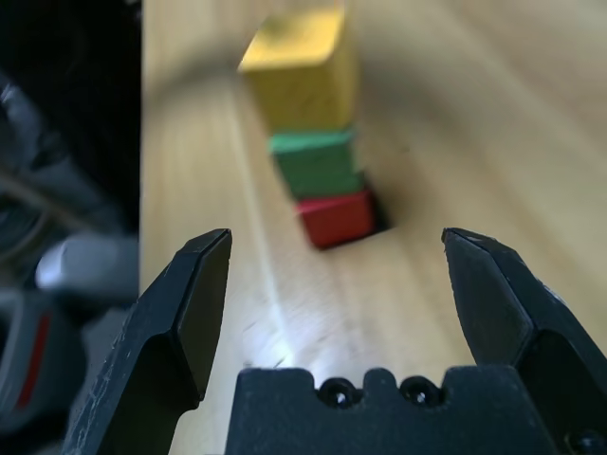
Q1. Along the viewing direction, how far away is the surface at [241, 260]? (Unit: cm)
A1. 24.9

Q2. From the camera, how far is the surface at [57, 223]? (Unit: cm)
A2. 128.9

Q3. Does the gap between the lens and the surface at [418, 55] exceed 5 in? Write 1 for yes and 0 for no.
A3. 1

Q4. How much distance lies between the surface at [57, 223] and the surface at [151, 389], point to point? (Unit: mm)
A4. 1459

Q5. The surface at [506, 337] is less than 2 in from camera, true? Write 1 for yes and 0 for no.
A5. 0

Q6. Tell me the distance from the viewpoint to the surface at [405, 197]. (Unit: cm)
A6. 24.5

